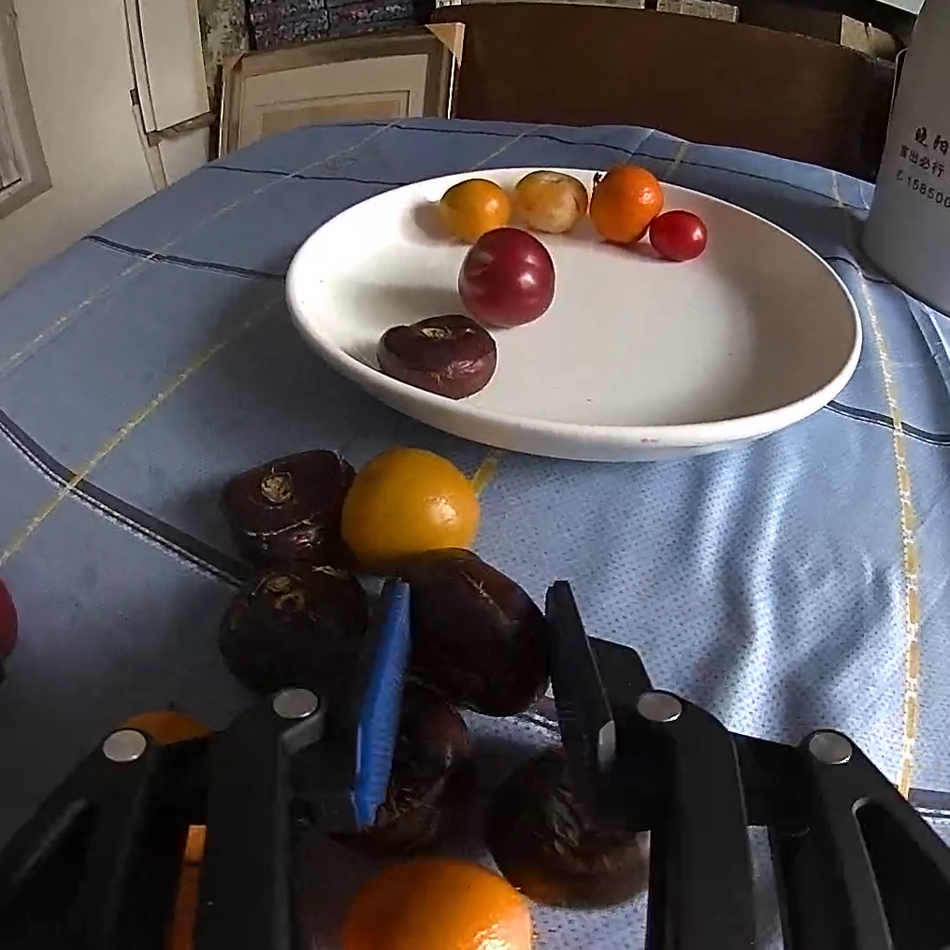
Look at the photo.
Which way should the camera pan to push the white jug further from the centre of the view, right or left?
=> left
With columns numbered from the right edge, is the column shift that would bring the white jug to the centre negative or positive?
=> positive
